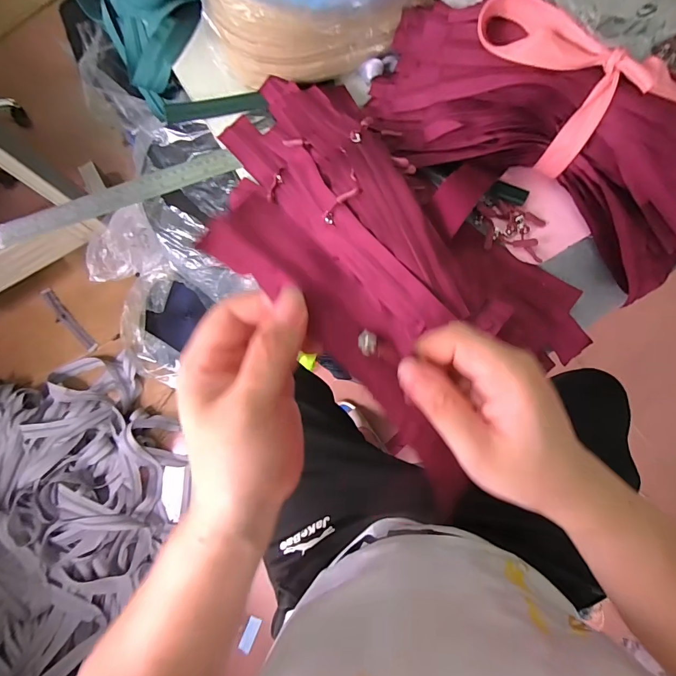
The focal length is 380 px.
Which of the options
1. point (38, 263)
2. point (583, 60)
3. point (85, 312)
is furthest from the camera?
point (85, 312)

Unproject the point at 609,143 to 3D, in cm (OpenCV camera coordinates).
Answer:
(25.2, -17.9, 33.3)

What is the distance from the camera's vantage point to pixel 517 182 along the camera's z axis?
1.352ft

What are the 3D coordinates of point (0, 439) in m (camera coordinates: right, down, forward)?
(-0.851, 0.260, 1.046)

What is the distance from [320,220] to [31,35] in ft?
5.468

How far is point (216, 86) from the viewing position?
0.484m

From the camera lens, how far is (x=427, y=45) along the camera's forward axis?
1.279ft

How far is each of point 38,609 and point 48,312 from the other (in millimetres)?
787

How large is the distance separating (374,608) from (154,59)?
2.134 ft

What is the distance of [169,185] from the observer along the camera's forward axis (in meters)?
0.465

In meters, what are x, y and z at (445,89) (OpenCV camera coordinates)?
(0.111, -0.249, 0.378)

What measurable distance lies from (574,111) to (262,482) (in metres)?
0.399

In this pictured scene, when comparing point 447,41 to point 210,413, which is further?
point 447,41

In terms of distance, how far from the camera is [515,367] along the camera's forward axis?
203mm

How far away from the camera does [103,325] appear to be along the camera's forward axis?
1.336 metres

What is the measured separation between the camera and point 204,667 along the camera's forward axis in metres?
0.279

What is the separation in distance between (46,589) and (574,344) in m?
1.260

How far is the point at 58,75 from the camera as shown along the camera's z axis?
4.649ft

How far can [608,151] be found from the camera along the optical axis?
0.333 meters

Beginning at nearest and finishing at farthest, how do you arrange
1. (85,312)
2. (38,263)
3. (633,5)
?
(633,5), (38,263), (85,312)

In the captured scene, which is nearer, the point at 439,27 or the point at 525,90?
the point at 525,90

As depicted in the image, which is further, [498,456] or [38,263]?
[38,263]

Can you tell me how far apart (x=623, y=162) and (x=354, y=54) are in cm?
30.3
